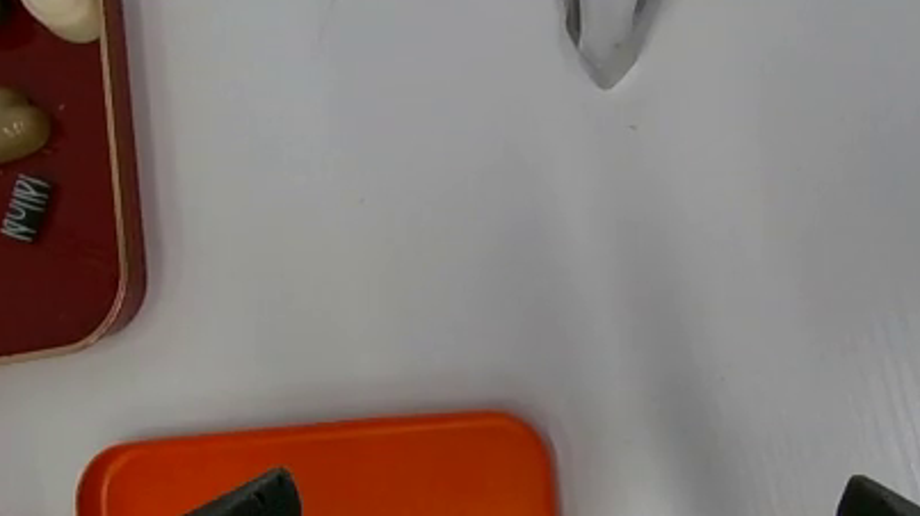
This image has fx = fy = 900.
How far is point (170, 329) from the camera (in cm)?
33.9
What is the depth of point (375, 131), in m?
0.325
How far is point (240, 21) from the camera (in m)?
0.338
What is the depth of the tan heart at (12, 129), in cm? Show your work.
True size: about 2.7 cm
Endpoints: (12, 90), (12, 160)
Size in pixels = 160 - 90 = 70 px
Distance from the camera = focal length * true size / size in pixels = 900 * 2.7 / 70 = 34.7 cm
